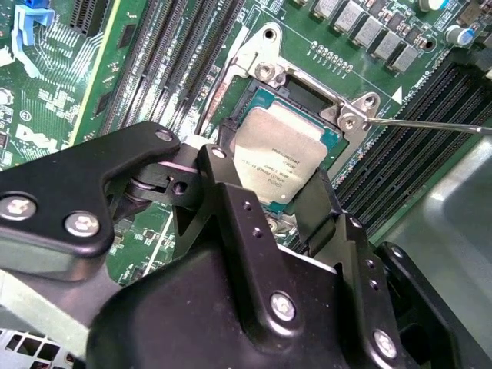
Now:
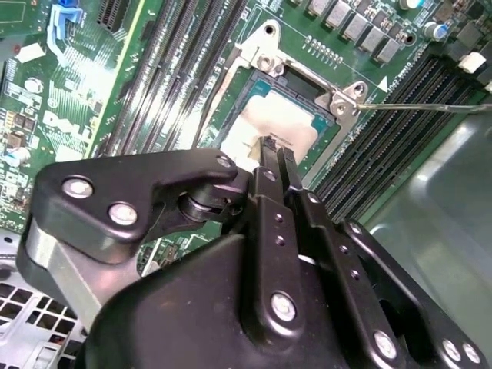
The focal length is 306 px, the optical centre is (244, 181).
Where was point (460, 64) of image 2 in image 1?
[488, 75]
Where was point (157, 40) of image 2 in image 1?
[141, 45]
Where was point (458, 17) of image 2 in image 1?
[485, 19]
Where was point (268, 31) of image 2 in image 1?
[268, 35]
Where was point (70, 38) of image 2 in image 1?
[42, 44]
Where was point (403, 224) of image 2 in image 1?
[416, 248]
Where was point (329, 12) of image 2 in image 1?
[338, 14]
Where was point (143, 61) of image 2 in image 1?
[125, 70]
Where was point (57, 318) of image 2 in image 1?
[40, 342]
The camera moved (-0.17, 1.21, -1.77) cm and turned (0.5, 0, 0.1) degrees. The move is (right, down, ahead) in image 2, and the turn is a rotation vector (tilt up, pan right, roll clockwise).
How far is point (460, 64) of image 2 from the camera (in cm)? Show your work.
In image 1: (488, 75)
Lens distortion: small
With the camera's turn undone = (488, 75) rotated by (-0.5, 0, -0.1) degrees = (487, 78)
Disparity in x = 487 - 460 = 27 px
Pixels from centre = 487 - 244 = 243 px
Depth = (focal length * move right - pixels from centre * move ahead) / disparity = (306 * (-0.17) - 243 * (-1.77)) / 27 = (-52.02 - (-430.11)) / 27 = 378.09 / 27 = 14.0 cm
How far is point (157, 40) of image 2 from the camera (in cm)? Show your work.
In image 1: (141, 45)
Lens distortion: small
With the camera's turn undone = (141, 45) rotated by (-0.5, 0, -0.1) degrees = (141, 48)
Disparity in x = 141 - 157 = -16 px
Pixels from centre = 141 - 244 = -103 px
Depth = (focal length * move right - pixels from centre * move ahead) / disparity = (306 * (-0.17) - (-103) * (-1.77)) / (-16) = (-52.02 - 182.31) / (-16) = -234.33 / (-16) = 14.6 cm
